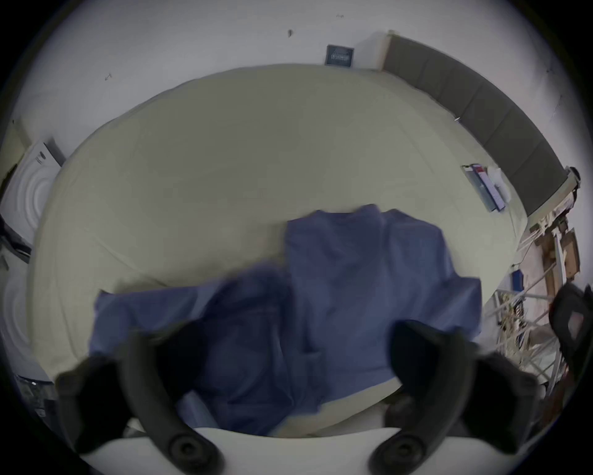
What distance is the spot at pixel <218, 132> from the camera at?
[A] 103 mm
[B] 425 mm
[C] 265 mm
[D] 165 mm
[C]

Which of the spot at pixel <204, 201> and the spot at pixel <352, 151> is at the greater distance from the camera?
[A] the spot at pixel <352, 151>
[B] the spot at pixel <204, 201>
[A]

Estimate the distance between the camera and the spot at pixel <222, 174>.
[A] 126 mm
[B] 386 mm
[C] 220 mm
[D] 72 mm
[C]

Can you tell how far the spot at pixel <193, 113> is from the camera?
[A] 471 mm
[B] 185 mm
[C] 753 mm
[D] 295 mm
[D]

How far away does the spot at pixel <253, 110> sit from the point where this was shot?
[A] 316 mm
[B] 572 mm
[A]

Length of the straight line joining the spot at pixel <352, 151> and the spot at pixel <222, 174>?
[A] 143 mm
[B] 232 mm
[B]

